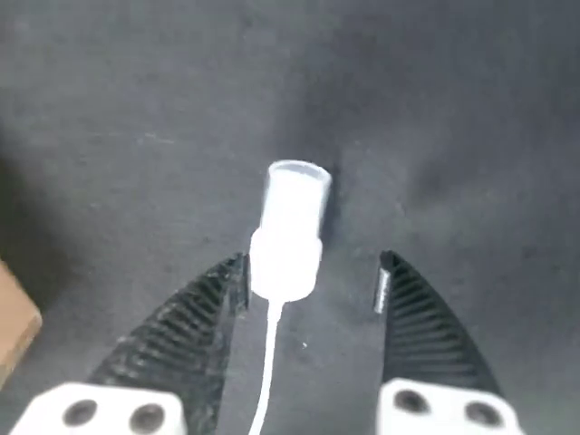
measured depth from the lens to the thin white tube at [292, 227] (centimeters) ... 11.5
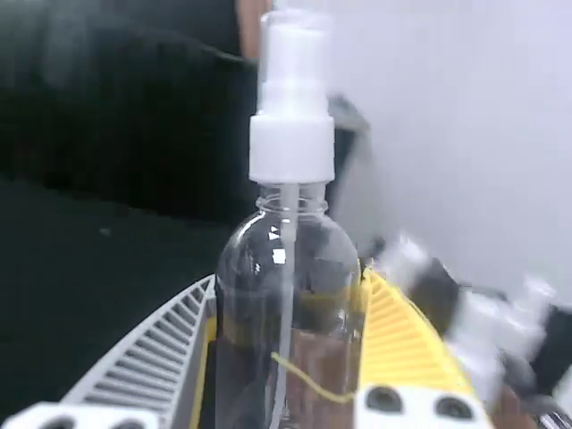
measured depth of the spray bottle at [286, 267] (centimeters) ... 10.9
